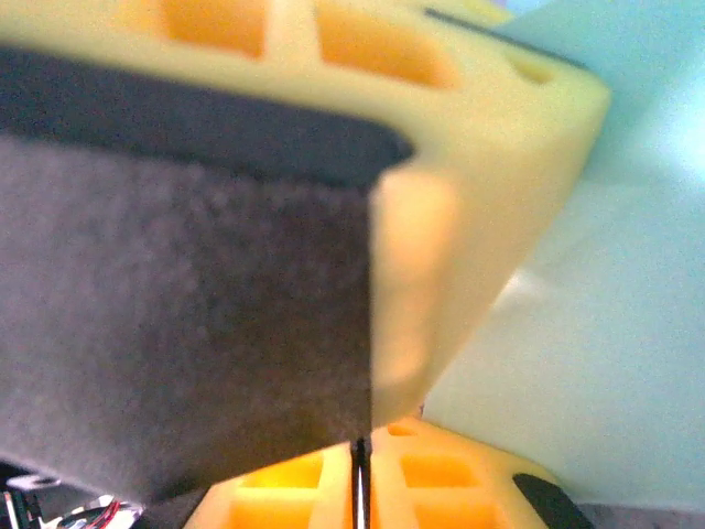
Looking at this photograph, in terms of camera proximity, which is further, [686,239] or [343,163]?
[686,239]

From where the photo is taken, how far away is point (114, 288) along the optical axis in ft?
0.064

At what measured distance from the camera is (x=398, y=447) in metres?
0.070

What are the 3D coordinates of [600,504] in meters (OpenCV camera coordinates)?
(0.035, 0.034, 0.061)

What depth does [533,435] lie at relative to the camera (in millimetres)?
67

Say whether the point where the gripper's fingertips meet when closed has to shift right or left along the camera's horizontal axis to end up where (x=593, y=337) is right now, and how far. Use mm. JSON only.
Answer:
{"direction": "right", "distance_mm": 32}

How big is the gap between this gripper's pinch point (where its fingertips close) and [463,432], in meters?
0.025

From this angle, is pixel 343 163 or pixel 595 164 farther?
pixel 595 164

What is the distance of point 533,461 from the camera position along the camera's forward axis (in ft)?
0.220

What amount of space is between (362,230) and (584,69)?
0.129ft

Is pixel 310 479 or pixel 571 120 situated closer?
pixel 571 120

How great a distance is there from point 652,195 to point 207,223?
5.2cm

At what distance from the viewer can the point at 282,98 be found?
0.068ft

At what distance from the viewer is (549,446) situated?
0.214 ft

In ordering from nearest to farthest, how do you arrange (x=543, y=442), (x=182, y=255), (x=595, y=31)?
(x=182, y=255) → (x=595, y=31) → (x=543, y=442)

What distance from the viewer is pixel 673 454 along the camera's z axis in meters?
0.054

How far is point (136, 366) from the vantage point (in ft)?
0.081

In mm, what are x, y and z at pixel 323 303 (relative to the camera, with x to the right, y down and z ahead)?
(-2, 2, 24)

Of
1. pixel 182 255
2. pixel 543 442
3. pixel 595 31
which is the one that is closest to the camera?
pixel 182 255

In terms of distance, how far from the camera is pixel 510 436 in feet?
0.228

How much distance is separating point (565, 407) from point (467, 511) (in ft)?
0.069

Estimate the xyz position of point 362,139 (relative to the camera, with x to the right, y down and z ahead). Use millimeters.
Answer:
(0, -6, 21)

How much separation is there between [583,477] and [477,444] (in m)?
0.016

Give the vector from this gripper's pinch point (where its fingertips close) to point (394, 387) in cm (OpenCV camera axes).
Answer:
(0.2, -2.5, -5.8)
